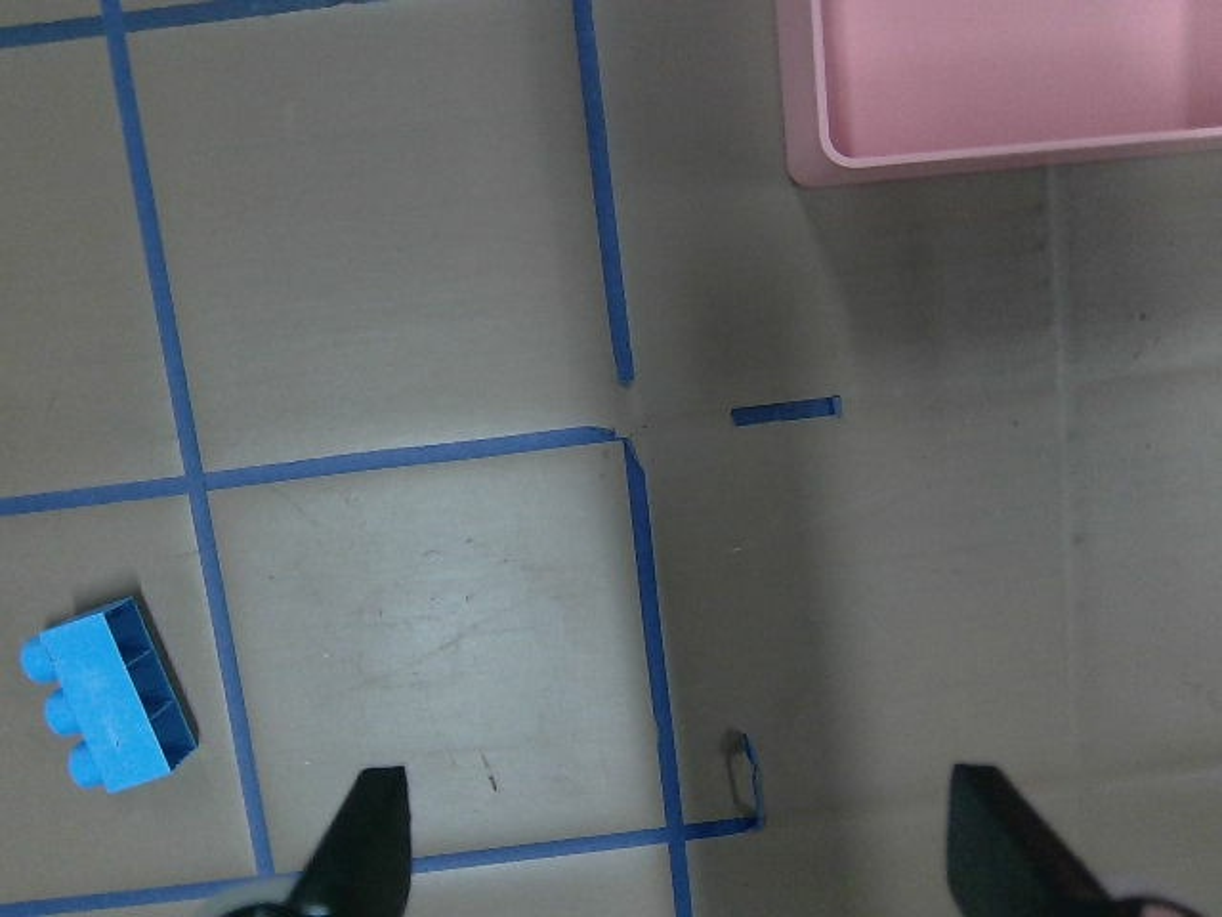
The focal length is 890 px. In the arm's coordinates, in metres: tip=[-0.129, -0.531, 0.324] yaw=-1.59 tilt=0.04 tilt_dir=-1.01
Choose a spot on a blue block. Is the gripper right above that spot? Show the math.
Blue block: at (117, 702)
Where the gripper would land: (624, 510)
Gap right in the picture ≈ -0.273 m
Gap up in the picture ≈ -0.091 m
Picture right, in the arm's axes = (cos(yaw), sin(yaw)) = (cos(-1.59), sin(-1.59)) = (-0.019, -1.000)
Picture up, in the arm's axes = (-sin(yaw), cos(yaw)) = (1.000, -0.019)
Move = gap right * picture right + gap up * picture up = -0.273 * (-0.019, -1.000) + (-0.091) * (1.000, -0.019) = (-0.086, 0.275) m
Goal = tip + move = (-0.129, -0.531) + (-0.086, 0.275) = (-0.215, -0.256) m
Distance to move = sqrt((-0.086)^2 + 0.275^2) = 0.288 m
Lined up (within 0.02 m)? 0.288 >= 0.02, so no
